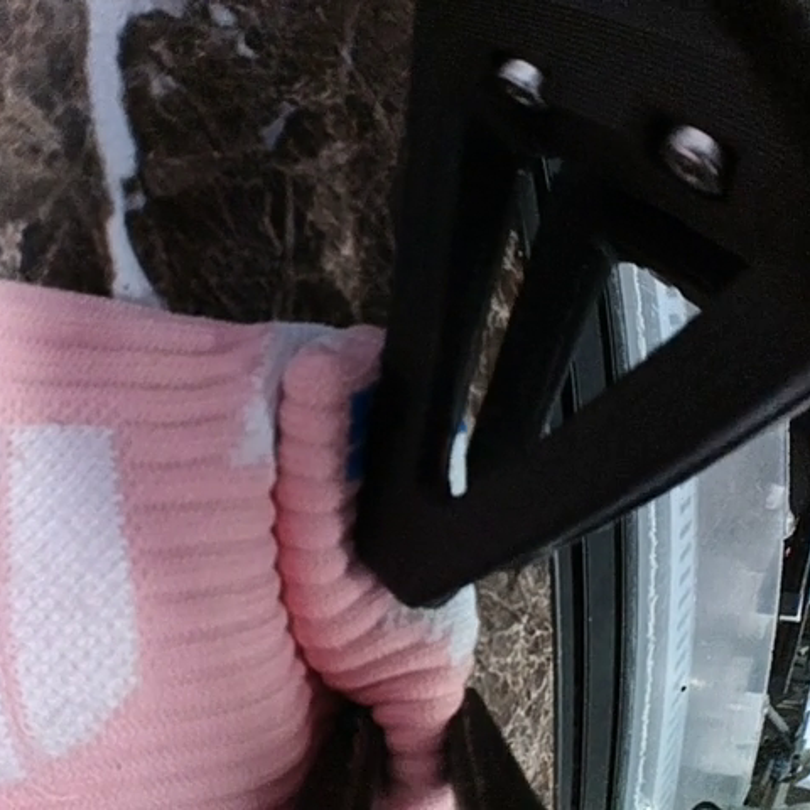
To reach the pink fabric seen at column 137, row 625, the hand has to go left.
